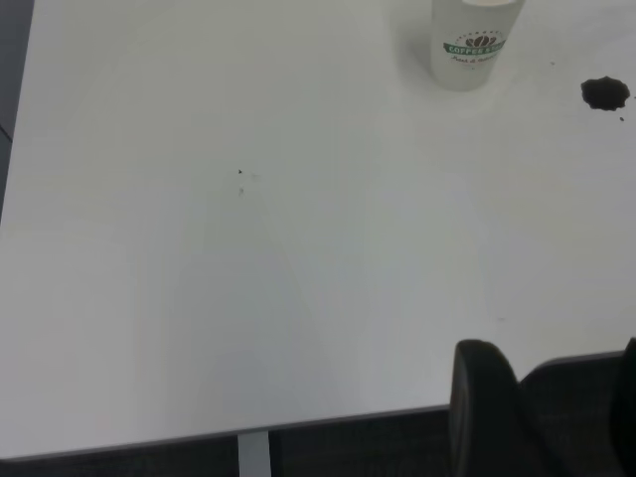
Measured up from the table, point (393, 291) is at 0.0 centimeters.
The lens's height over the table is 47.3 centimeters.
